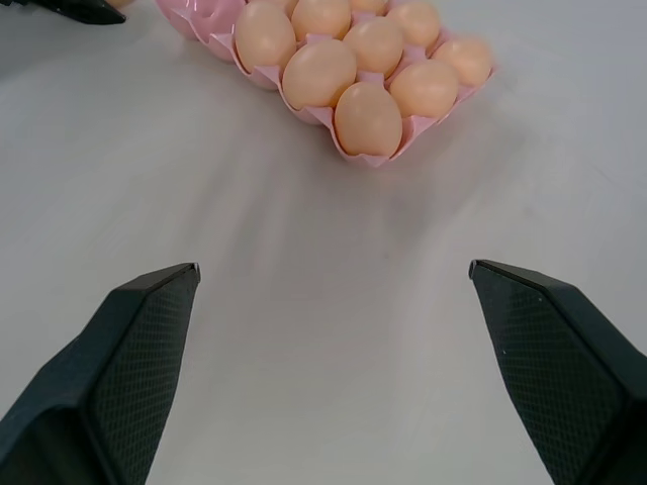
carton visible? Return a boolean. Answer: true
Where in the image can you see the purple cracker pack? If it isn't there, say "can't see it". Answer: can't see it
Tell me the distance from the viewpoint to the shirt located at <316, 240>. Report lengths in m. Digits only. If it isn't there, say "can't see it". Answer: can't see it
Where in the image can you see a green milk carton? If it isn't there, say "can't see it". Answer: can't see it
